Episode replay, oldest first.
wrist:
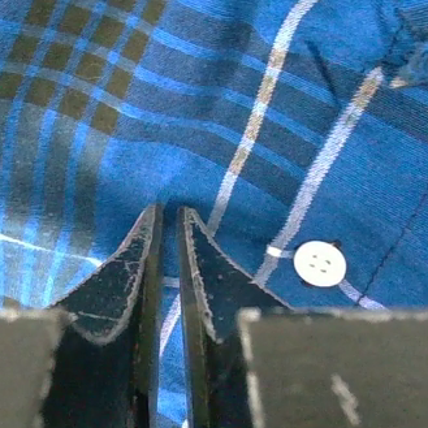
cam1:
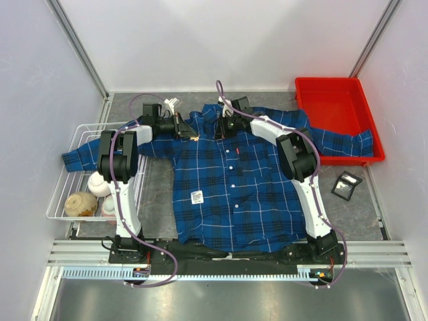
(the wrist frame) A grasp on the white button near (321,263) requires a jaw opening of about 1.3 centimetres.
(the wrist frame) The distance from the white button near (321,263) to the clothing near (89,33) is 8.7 centimetres.
